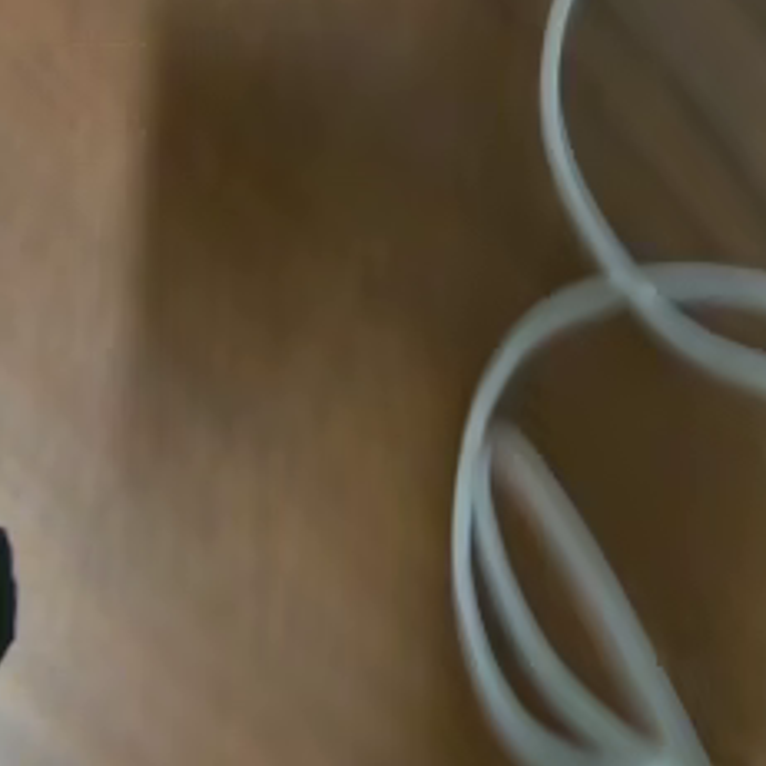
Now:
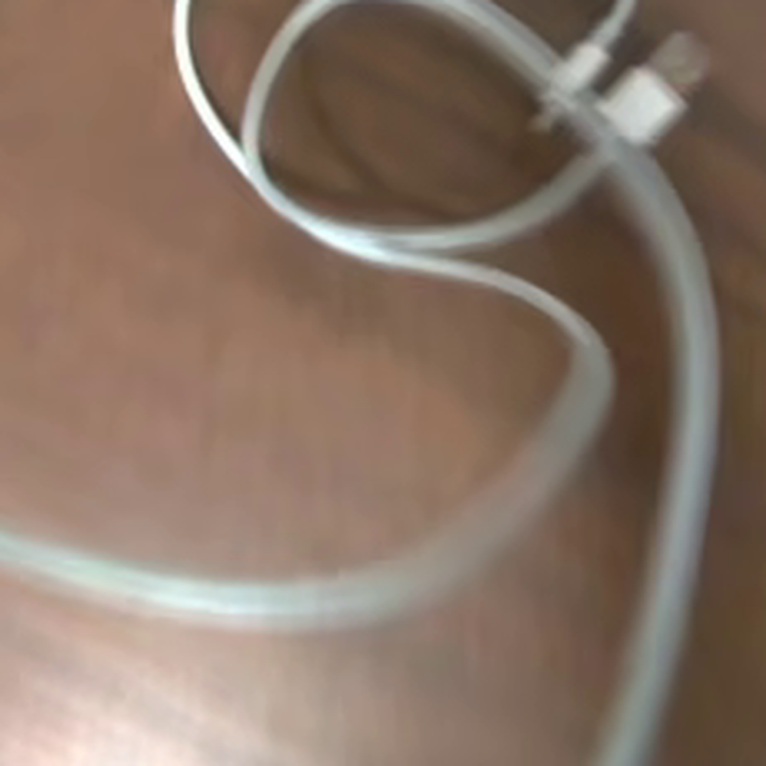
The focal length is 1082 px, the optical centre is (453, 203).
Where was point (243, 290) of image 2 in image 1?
[388, 332]
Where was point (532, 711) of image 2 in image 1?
out of view
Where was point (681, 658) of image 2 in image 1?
out of view
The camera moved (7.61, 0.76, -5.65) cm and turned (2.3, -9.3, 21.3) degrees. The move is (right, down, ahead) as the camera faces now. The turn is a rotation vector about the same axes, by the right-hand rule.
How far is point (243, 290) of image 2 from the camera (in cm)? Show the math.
Match in image 1: (388, 332)
Lens distortion: small
Corrected for the turn = (388, 332) rotated by (-2.3, 9.3, -21.3) degrees = (620, 359)
Parallax in x = 620 - 243 = 377 px
Pixels from centre = 620 - 453 = 167 px
Depth = (focal length * move right - pixels from centre * move ahead) / parallax = (1082 * 7.61 - 167 * (-5.65)) / 377 = (8234.02 - (-943.55)) / 377 = 9177.57 / 377 = 24.3 cm
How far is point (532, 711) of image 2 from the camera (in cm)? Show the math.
Match in image 1: out of view, so can't triangulate
Estimated depth ~ 23.5 cm
